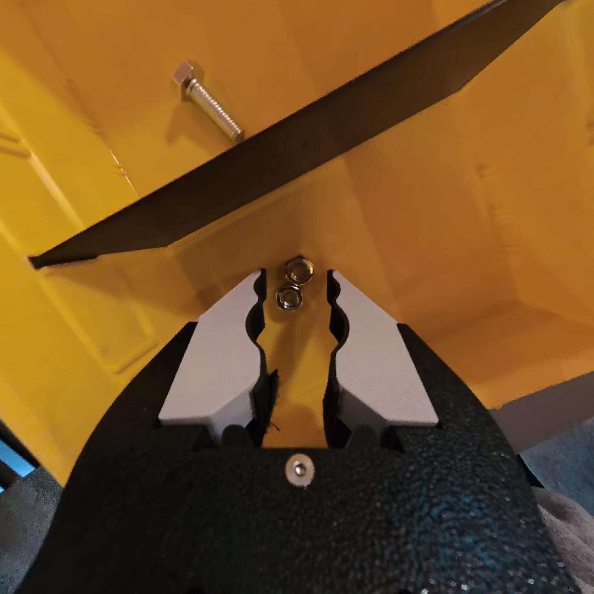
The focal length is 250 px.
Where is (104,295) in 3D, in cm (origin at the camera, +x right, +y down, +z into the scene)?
(-7.5, -0.1, 9.7)

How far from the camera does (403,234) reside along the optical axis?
0.151m

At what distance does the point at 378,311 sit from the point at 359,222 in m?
0.071

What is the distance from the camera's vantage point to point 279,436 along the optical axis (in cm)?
15.9

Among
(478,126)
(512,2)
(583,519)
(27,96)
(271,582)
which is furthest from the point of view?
(583,519)

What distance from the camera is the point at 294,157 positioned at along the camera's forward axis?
10.5 centimetres

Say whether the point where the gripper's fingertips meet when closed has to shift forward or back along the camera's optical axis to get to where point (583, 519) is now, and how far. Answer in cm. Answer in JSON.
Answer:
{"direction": "forward", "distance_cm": 6.9}

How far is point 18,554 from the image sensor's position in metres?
1.144

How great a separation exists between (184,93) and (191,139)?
0.020 m

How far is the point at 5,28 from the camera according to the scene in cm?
11.2

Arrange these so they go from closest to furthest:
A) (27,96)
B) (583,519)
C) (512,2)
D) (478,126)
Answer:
(512,2) < (27,96) < (478,126) < (583,519)

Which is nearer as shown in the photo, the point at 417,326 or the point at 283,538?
the point at 283,538

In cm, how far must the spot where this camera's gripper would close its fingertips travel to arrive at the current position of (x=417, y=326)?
8.7

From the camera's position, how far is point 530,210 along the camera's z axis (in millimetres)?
126

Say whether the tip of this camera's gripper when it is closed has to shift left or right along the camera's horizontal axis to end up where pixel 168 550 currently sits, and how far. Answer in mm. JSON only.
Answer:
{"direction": "left", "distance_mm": 21}

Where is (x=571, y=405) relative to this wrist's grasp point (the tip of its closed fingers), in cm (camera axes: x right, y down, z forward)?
(20.0, 9.4, 2.9)

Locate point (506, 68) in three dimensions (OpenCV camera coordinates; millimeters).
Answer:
(90, -98, 107)

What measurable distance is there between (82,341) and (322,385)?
13.8 centimetres

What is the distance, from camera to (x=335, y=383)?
7.2 centimetres

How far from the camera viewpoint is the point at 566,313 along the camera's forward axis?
5.22 inches

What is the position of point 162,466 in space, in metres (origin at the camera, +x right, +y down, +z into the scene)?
(-0.029, 0.036, 0.053)

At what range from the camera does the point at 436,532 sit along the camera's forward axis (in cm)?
4.2

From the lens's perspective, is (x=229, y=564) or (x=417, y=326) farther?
(x=417, y=326)

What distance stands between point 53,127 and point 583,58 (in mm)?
210

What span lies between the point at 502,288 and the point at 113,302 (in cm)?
21.1

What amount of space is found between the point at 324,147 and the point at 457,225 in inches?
3.76
